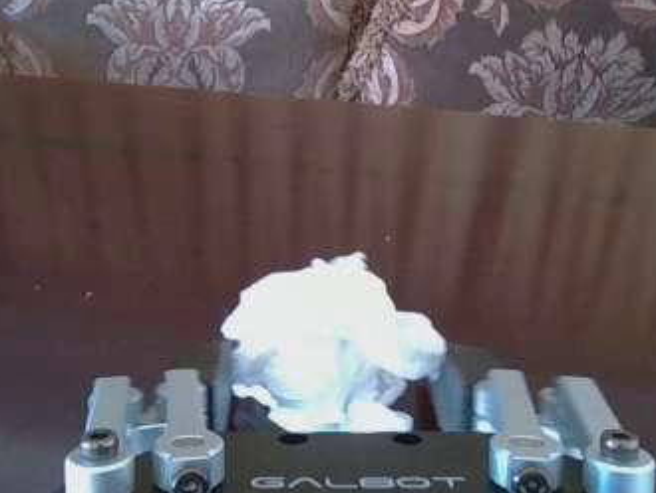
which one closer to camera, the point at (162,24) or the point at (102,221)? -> The point at (102,221)
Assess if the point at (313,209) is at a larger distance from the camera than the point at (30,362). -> Yes
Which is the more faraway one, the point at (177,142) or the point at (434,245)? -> The point at (177,142)
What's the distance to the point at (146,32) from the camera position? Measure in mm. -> Approximately 1303 mm
